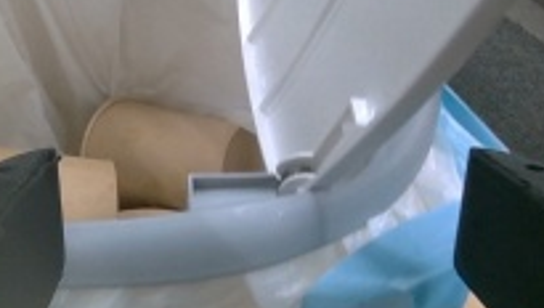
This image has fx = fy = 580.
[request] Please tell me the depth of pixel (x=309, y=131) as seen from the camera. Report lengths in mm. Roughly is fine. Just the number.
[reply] 149
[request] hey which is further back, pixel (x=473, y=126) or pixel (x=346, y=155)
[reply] pixel (x=473, y=126)
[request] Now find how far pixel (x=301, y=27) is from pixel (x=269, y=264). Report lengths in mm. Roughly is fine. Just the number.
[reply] 70
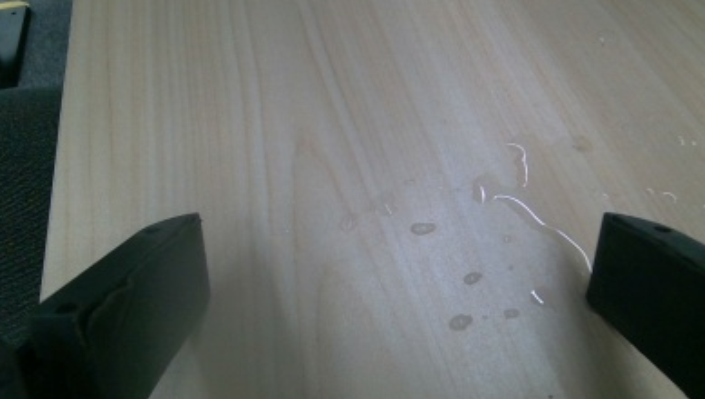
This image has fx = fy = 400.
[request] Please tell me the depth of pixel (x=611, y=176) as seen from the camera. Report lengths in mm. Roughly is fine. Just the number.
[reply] 109
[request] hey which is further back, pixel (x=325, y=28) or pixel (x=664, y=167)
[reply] pixel (x=325, y=28)
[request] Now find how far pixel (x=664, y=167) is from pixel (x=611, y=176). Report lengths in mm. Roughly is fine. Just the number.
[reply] 16
